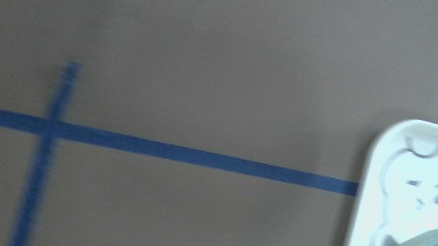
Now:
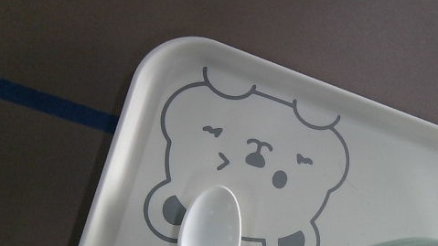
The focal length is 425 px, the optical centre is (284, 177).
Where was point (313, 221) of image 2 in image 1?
out of view
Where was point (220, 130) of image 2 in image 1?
[418, 182]
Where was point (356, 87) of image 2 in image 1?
out of view
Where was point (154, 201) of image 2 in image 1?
[375, 240]
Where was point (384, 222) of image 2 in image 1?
out of view
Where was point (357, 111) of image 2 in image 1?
out of view
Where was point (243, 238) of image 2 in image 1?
out of view
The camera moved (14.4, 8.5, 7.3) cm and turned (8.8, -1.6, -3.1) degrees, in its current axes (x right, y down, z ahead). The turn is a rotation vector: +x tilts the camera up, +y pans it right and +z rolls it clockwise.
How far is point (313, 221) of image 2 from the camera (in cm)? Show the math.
Match in image 1: out of view, so can't triangulate
Estimated depth ≈ 25.3 cm
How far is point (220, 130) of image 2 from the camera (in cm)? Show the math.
Match in image 1: (418, 182)
Lens distortion: small
Corrected for the turn = (418, 182) rotated by (-8.8, 1.6, 3.1) degrees = (431, 256)
Shift in x = 431 − 220 = 211 px
Pixels from centre = 431 − 284 = 147 px
Depth = (focal length × move right − pixels from centre × move ahead) / shift = (425 × 14.4 − 147 × 7.3) / 211 = (6120 − 1073.1) / 211 = 5046.9 / 211 = 23.9 cm
